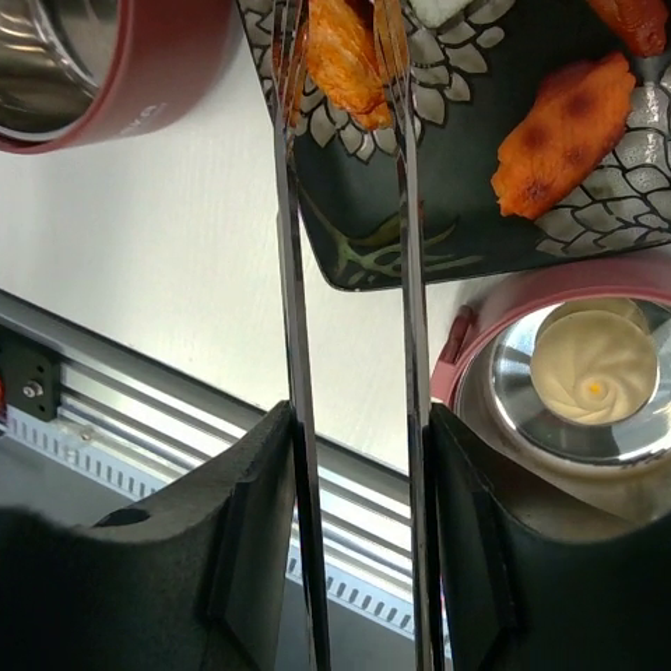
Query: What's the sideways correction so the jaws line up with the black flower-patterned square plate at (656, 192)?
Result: Right: 128 mm.
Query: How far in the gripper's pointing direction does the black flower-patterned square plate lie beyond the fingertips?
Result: 121 mm.
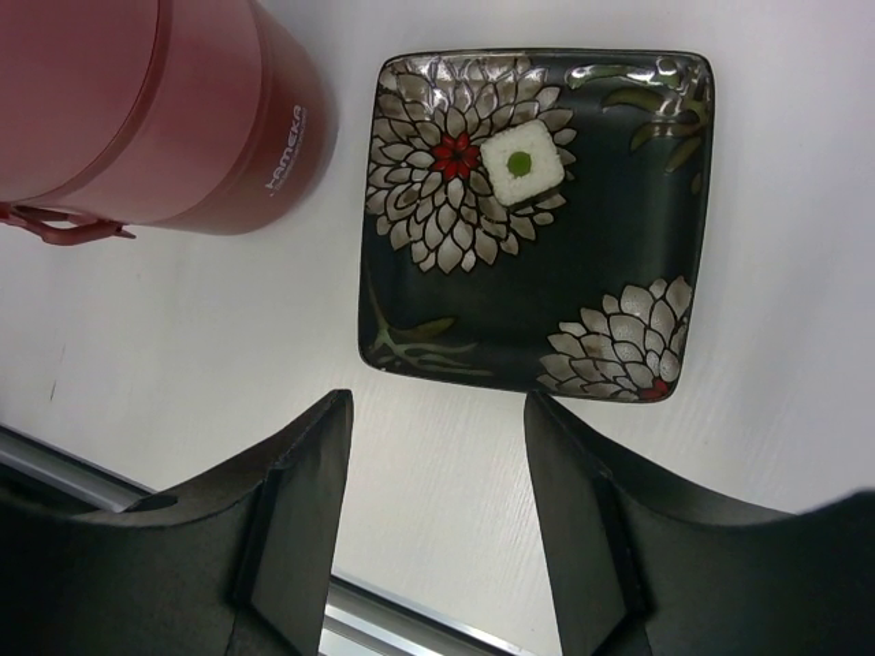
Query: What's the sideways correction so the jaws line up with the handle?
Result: Left: 178 mm.
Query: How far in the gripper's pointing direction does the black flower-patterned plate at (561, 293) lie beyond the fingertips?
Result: 144 mm.
